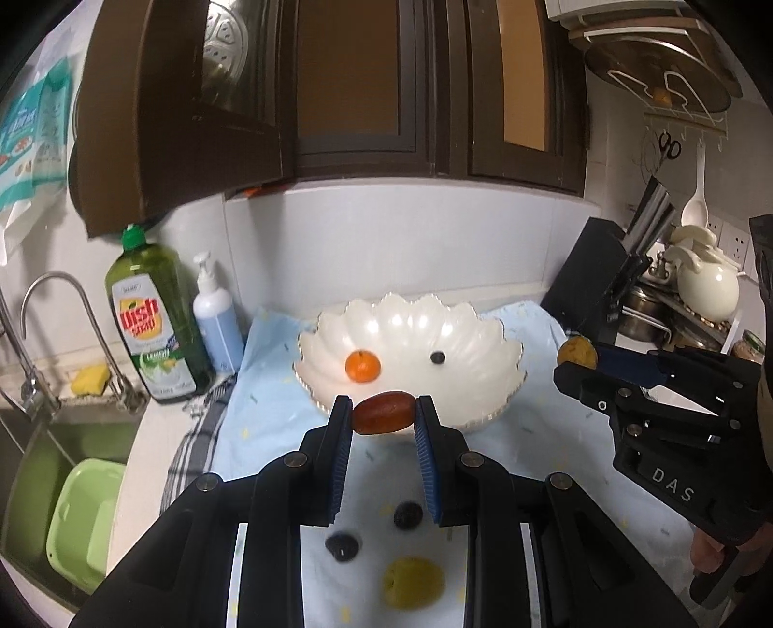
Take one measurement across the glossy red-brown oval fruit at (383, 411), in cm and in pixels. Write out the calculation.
Real span ≈ 1.7 cm
Endpoints: (381, 393), (386, 433)
Apparent span = √((386 - 381)² + (433 - 393)²) = 40 px
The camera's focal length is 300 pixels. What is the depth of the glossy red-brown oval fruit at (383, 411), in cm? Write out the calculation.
Distance = focal length × real span / apparent span = 300 × 1.7 / 40 = 12.8 cm
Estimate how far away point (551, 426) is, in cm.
31.6
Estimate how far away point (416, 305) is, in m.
0.480
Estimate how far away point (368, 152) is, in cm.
49.7
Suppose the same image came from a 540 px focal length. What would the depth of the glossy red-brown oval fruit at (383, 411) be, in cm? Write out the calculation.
Distance = focal length × real span / apparent span = 540 × 1.7 / 40 = 22.9 cm
